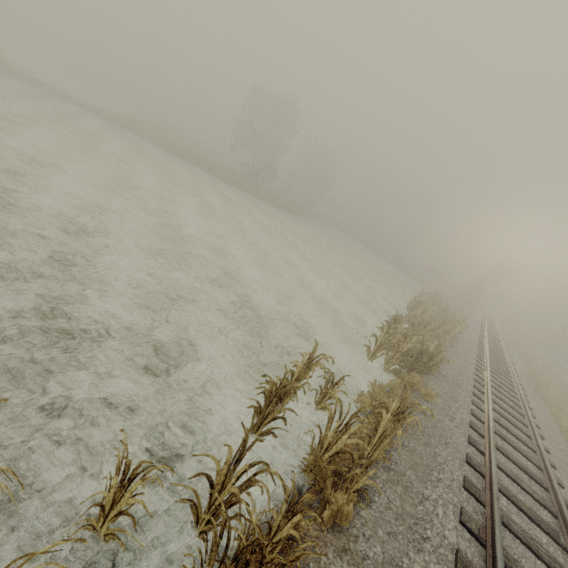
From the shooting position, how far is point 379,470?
5.04m

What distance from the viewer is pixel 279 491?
15.0 feet

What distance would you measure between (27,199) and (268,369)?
8.48 meters

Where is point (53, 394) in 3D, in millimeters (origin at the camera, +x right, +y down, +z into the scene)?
(-3319, 1585, 4167)

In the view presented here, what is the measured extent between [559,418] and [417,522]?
1526 cm

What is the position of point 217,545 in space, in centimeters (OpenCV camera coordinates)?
(-59, 233, 258)

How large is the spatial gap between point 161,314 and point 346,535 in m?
5.54

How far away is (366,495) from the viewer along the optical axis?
4.15 metres

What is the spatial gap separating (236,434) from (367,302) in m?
14.6

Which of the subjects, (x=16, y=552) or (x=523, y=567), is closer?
(x=16, y=552)

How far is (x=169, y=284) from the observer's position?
8346 millimetres

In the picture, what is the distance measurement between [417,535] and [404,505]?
436 millimetres

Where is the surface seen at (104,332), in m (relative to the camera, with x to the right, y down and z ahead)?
(-3.48, 0.94, 5.59)

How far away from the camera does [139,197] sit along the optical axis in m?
13.7

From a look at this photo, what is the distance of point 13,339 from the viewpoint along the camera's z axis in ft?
15.0

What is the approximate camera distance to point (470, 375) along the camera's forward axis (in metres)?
12.5

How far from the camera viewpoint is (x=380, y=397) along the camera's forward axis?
8.07 m

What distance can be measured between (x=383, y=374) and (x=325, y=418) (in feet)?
14.7

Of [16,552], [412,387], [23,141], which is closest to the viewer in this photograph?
[16,552]

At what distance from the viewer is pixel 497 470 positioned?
672 centimetres

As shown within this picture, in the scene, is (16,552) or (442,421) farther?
(442,421)

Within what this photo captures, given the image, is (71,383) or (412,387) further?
(412,387)

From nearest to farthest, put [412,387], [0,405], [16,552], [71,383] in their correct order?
[16,552], [0,405], [71,383], [412,387]
